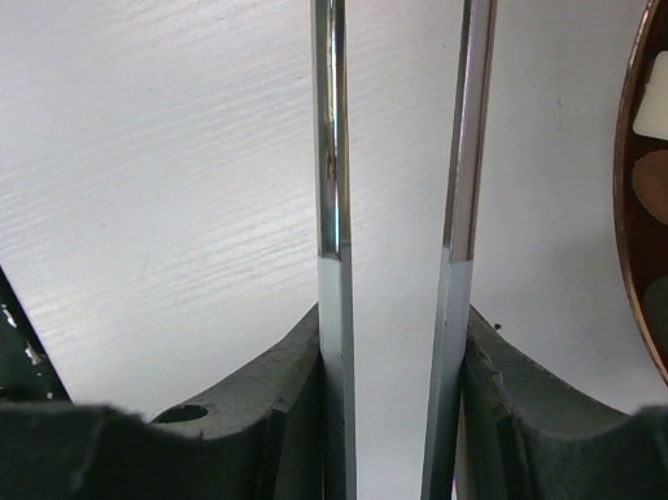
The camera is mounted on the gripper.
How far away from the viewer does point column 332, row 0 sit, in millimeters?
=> Around 90 mm.
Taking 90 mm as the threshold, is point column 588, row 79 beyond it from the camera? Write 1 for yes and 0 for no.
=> 1
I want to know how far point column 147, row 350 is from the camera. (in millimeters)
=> Maybe 252 mm.
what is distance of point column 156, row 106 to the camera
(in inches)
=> Depth: 8.7 in.
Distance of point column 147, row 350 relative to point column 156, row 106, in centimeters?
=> Approximately 10.3 cm.
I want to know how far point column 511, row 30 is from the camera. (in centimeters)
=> Roughly 19.0 cm.
